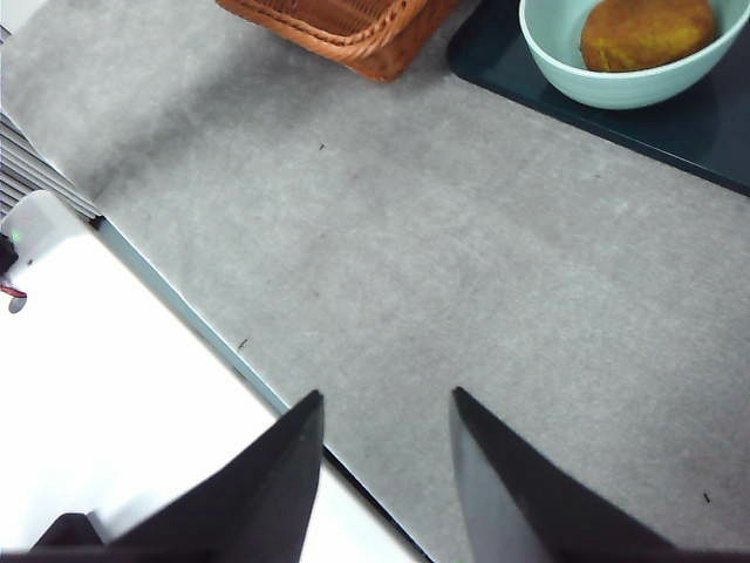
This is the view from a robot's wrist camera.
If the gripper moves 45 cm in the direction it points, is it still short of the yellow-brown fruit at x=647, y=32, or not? No.
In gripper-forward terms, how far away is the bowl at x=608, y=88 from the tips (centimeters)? ~19 cm.
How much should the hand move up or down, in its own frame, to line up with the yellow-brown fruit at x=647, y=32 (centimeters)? 9 cm up.
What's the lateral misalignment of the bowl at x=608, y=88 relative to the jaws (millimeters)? 118 mm right.
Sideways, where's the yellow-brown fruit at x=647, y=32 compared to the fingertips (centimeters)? 14 cm right.
